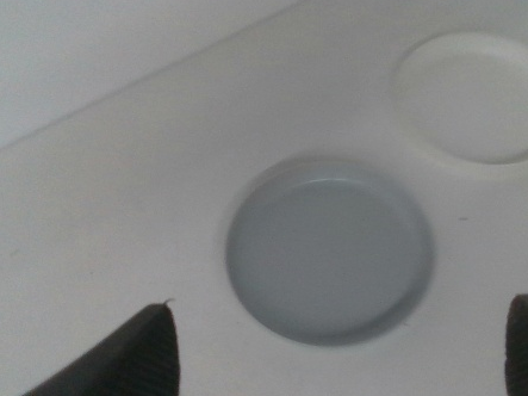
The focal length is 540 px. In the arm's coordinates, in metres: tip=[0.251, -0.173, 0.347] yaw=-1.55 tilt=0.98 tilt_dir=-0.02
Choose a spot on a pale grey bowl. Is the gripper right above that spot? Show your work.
Pale grey bowl: at (329, 249)
Spot straight below the gripper: below the image
Gap right in the image: about 0.017 m
Gap up in the image: about 0.204 m
Image right, in the arm's axes = (cos(yaw), sin(yaw)) = (cos(-1.55), sin(-1.55)) = (0.021, -1.000)
Image up, in the arm's axes = (-sin(yaw), cos(yaw)) = (1.000, 0.021)
Move = gap right * image right + gap up * image up = 0.017 * (0.021, -1.000) + 0.204 * (1.000, 0.021) = (0.204, -0.013) m
Target = tip + move = (0.251, -0.173) + (0.204, -0.013) = (0.455, -0.186) m
Length of the move = sqrt(0.204^2 + (-0.013)^2) = 0.204 m
Lined up (within 0.02 m)? 0.204 >= 0.02, so no
